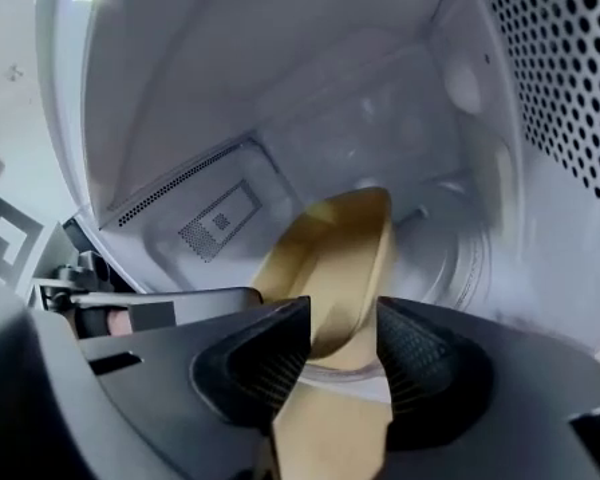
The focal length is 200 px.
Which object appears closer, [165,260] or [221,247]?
[165,260]

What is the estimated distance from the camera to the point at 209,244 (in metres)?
0.270

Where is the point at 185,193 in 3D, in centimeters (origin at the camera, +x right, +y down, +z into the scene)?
(-14.5, -5.3, 24.1)

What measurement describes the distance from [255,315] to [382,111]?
0.255m

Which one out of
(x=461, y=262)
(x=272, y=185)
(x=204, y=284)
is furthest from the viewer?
(x=272, y=185)

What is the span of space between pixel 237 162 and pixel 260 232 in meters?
0.117

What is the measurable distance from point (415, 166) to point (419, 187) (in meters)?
0.031

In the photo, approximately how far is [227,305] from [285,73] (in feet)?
0.839

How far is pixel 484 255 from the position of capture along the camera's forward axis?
0.122m

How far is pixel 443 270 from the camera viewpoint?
0.453 feet

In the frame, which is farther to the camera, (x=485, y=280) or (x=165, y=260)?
(x=165, y=260)

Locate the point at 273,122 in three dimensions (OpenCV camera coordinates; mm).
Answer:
(-46, -178, 283)

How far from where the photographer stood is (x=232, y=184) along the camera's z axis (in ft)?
1.003

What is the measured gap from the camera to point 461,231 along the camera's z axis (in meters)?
0.151

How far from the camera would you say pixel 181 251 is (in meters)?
0.235

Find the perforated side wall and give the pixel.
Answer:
(564,42)

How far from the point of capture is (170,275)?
0.686 ft

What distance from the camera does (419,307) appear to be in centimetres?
8.0
